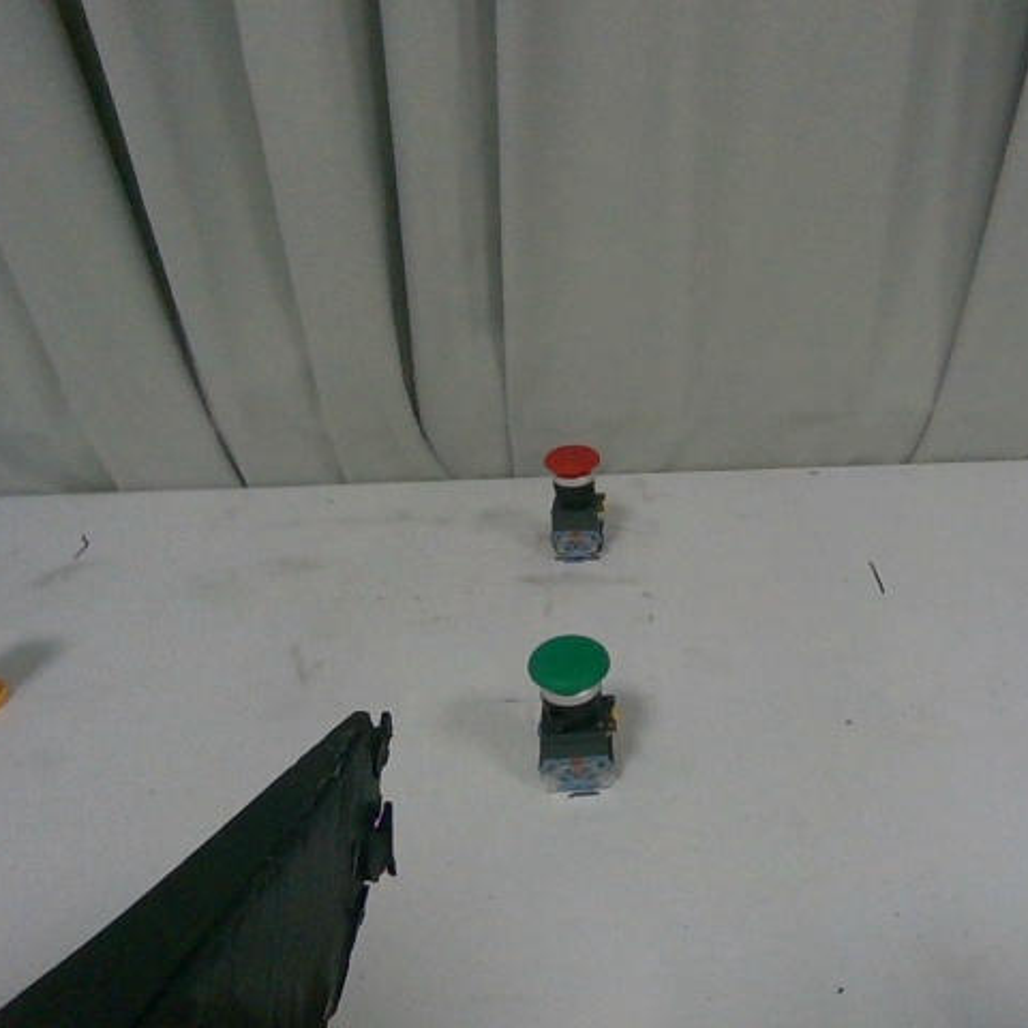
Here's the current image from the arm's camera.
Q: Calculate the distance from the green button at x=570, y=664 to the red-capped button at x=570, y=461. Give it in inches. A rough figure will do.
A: approximately 8 inches
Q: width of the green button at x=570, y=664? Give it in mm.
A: approximately 37 millimetres
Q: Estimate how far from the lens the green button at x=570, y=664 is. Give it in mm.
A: approximately 395 millimetres
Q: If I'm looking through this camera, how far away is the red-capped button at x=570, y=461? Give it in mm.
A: approximately 575 millimetres
